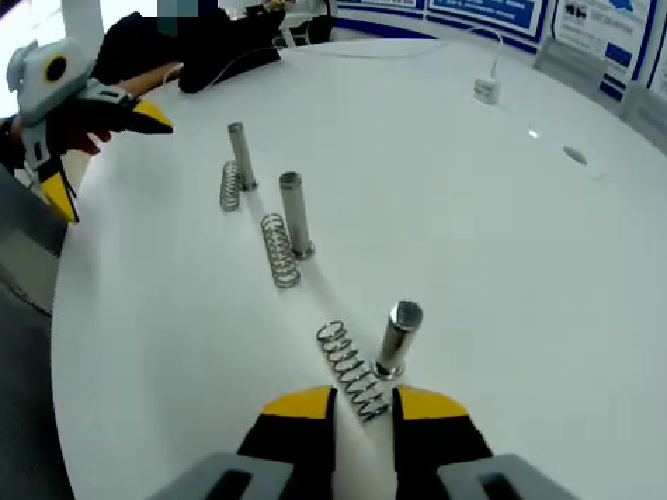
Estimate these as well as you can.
Question: For this image, determine the depth of the counter at (584, 325).
Answer: 5.5 inches

Question: what depth is the spot at pixel (503, 361) at
Answer: 5.3 inches

Question: Please verify whether the lens is less than 2 inches from the spot at pixel (221, 444). True or false?
Answer: false

